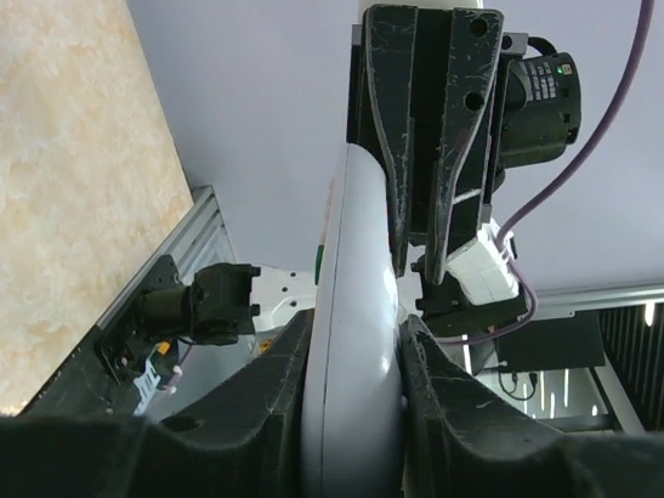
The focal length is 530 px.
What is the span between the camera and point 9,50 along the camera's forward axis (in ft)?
1.616

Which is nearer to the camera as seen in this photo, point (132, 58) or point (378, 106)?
point (378, 106)

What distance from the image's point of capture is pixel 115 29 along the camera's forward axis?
2.209 ft

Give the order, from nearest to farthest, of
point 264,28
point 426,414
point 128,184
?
point 426,414
point 128,184
point 264,28

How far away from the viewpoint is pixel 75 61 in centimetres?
58.7

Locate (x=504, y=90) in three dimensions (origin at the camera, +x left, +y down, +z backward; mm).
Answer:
(-81, -74, -243)

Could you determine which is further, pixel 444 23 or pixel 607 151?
pixel 607 151

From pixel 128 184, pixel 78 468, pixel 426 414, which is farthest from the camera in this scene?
pixel 128 184

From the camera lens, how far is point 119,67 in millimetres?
671

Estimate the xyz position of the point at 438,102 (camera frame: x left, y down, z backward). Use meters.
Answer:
(-0.044, -0.060, -0.215)

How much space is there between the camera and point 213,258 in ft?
2.861

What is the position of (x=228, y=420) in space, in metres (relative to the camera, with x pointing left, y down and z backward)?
(0.015, 0.025, -0.076)

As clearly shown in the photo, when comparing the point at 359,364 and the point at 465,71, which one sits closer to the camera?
the point at 359,364

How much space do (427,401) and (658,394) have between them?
3.384 m

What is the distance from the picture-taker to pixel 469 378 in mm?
98

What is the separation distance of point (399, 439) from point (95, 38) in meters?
0.668

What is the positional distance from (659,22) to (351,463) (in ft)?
2.752

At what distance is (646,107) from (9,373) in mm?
860

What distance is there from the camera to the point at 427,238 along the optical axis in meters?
0.184

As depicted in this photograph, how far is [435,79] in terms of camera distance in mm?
218

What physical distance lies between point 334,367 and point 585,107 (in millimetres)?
809

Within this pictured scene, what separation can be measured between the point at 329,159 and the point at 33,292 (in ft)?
1.611

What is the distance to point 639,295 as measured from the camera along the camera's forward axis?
89.2 cm
